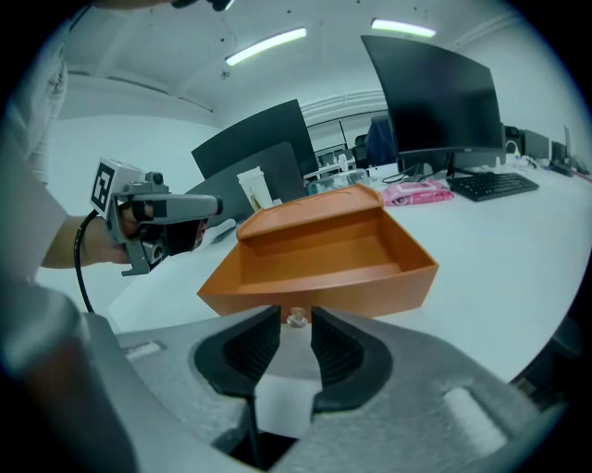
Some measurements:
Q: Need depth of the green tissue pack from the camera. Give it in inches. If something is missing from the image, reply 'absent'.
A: absent
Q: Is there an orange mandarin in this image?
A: No
